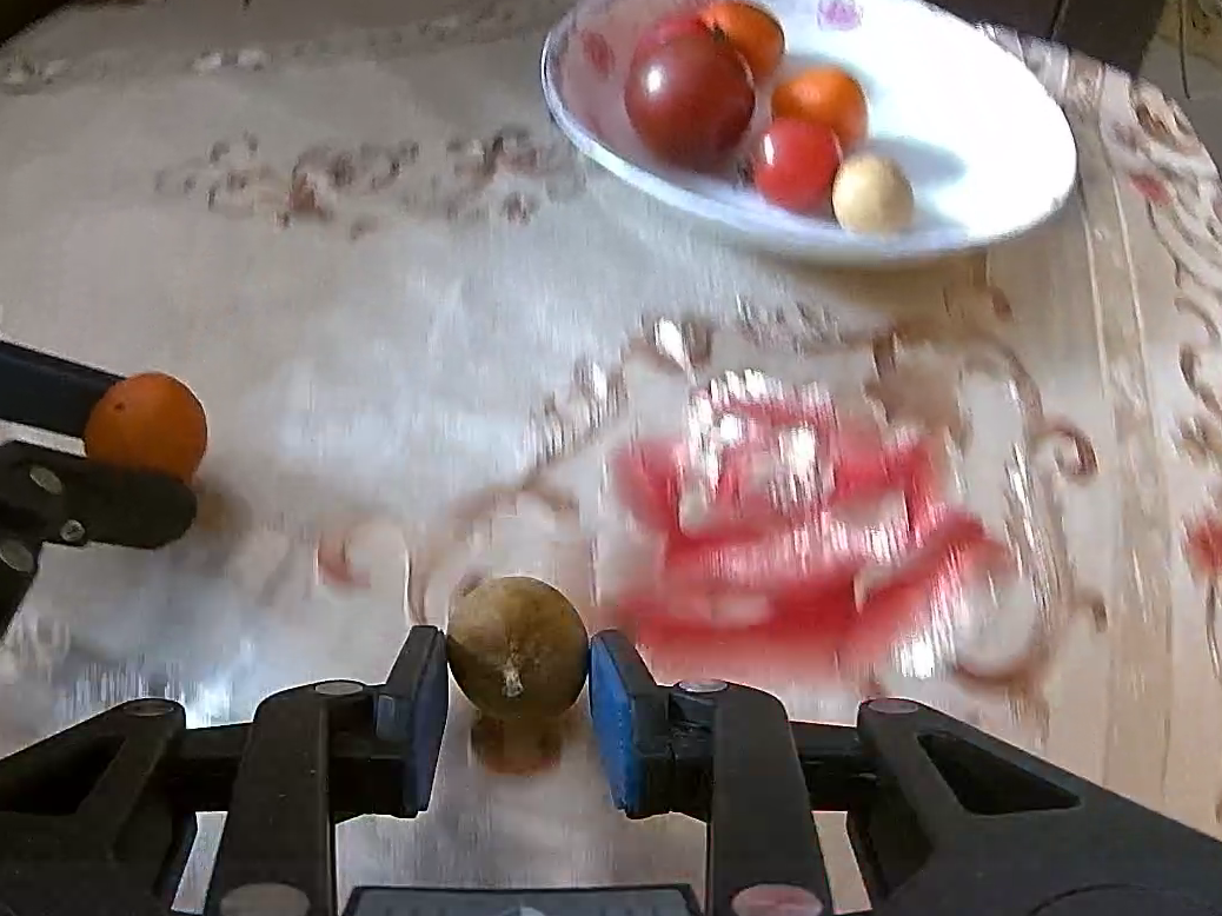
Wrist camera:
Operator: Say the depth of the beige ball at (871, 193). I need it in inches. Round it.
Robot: around 9 inches
